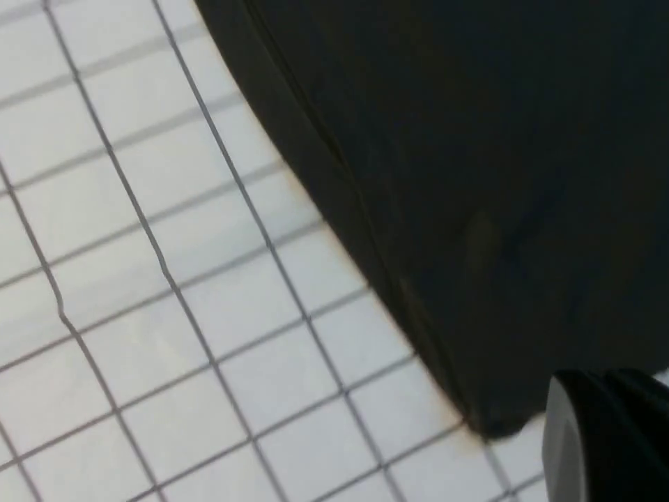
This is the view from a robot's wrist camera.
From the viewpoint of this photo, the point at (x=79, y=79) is 11.8 inches away.
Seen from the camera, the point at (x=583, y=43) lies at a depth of 12.4 inches.
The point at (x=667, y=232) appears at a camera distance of 12.1 inches.
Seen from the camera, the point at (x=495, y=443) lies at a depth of 11.8 inches.
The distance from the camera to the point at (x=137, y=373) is 11.5 inches.
